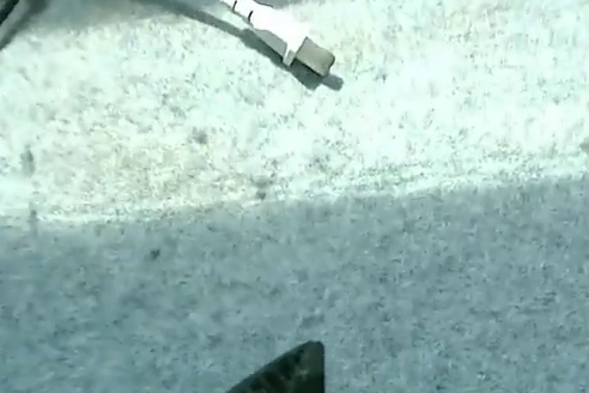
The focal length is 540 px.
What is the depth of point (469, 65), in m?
0.25
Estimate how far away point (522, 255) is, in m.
0.24
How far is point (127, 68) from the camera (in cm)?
24.2
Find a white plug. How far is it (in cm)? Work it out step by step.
Pixel: (286, 36)
Endpoints: (264, 41), (290, 16)
Apparent span = √((290 - 264)² + (41 - 16)²) = 36 px
Real span ≈ 1.6 cm
Distance from the camera = focal length × real span / apparent span = 540 × 1.6 / 36 = 24.0 cm
